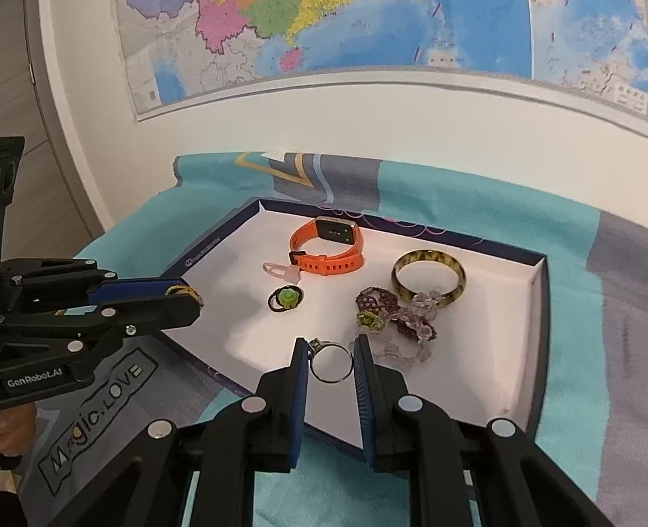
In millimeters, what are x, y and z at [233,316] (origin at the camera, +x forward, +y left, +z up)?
(240, 74, -43)

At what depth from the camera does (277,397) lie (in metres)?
0.09

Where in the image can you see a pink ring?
(283, 271)

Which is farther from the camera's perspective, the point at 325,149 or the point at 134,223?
the point at 134,223

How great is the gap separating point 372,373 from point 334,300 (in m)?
0.15

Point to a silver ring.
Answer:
(329, 362)

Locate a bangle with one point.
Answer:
(428,282)

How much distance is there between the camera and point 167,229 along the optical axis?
0.39 metres

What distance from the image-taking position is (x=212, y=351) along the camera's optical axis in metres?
0.21

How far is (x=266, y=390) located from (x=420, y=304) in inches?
5.66

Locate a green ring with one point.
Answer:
(286, 299)

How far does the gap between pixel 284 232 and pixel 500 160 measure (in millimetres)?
243

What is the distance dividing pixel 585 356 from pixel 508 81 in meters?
0.25

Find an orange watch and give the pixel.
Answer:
(329,246)

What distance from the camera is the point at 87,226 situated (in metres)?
1.11

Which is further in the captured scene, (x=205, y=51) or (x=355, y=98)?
(x=205, y=51)

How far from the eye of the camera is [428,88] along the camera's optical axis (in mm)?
265

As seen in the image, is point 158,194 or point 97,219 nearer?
point 158,194

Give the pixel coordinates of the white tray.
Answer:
[534,326]

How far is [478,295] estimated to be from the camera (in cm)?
21.9

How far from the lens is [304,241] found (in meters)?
0.30

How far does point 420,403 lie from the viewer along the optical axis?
0.08m

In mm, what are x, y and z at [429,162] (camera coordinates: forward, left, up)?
(315, -117, 113)
